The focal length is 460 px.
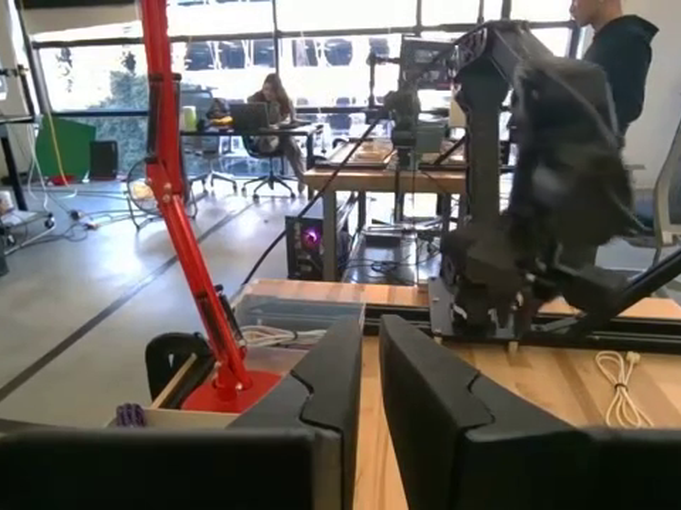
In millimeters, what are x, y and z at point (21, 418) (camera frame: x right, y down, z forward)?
(-1246, 641, 1743)

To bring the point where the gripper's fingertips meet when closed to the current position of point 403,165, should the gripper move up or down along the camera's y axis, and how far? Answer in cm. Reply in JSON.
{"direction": "up", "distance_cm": 39.3}

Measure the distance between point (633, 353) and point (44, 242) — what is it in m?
4.135

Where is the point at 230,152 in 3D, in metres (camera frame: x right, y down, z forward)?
(-1.082, -1.010, 4.500)

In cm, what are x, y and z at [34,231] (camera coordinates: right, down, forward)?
(-259.9, -19.9, 381.6)

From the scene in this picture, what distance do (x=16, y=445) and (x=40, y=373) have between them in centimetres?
244.4

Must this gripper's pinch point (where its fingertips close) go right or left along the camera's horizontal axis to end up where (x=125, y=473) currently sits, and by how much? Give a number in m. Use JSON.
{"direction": "left", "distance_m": 0.024}

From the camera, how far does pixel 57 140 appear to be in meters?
4.669

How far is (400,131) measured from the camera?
5.903 ft

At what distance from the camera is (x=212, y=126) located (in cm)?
389.8

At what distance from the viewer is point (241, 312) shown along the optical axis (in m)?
0.739

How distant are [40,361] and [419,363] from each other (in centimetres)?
252.0

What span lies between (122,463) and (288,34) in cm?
469.5

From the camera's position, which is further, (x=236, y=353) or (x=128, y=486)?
(x=236, y=353)

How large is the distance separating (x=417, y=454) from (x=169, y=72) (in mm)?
455

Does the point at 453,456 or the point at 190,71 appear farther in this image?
the point at 190,71

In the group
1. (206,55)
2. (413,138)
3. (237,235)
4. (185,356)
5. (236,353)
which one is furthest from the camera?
(206,55)

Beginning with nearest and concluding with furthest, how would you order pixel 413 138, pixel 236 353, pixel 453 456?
pixel 453 456, pixel 236 353, pixel 413 138

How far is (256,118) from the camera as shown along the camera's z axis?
3.573 meters

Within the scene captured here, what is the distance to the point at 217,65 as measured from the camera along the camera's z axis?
175.09 inches

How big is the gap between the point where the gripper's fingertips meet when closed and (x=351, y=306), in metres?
0.627

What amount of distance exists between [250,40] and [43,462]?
4839mm

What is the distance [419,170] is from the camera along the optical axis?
1.912 m

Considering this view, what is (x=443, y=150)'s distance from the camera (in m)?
2.076

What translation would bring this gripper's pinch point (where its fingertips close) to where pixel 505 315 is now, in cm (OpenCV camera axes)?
(17.5, 4.7, 40.1)

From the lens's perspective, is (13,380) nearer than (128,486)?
No

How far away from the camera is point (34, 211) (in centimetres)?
385.7
